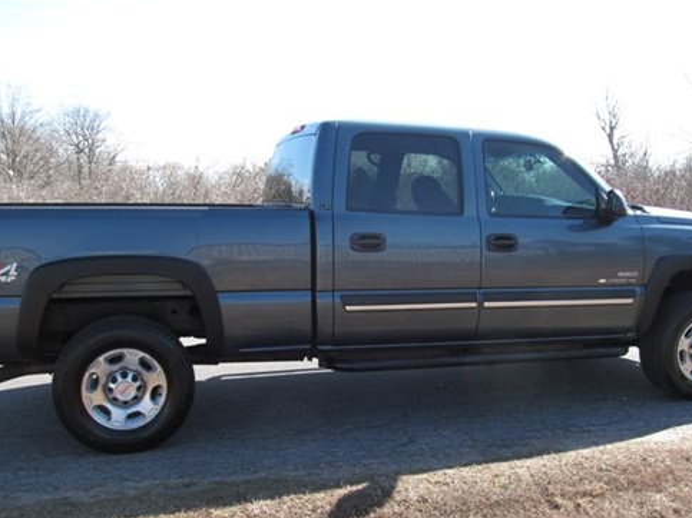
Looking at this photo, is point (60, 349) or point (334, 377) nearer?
point (60, 349)

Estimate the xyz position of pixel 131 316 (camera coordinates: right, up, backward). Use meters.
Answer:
(-1.38, -0.37, -4.19)

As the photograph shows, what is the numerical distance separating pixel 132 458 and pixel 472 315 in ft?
8.03

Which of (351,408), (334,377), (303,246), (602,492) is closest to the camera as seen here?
(602,492)

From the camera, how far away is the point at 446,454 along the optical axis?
13.1 ft

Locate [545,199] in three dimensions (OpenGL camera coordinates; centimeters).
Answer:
(147, 44, -488)

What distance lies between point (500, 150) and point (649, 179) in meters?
16.2

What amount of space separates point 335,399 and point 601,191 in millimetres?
2588

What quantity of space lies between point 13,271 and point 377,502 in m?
2.51

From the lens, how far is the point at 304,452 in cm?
408

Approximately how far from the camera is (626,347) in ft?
16.7

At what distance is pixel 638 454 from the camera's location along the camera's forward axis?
3.89 meters

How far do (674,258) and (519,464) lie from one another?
2231mm

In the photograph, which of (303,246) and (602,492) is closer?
(602,492)

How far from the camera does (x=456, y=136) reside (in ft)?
15.7

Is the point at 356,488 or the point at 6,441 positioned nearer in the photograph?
the point at 356,488

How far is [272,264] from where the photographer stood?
4184mm

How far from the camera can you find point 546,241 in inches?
186

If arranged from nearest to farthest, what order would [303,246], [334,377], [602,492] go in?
[602,492], [303,246], [334,377]

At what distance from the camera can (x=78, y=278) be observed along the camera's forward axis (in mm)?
3980

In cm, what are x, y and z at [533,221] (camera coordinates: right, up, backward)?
(135, 27, -474)

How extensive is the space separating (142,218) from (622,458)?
3212 mm

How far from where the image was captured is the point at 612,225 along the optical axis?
4896 mm
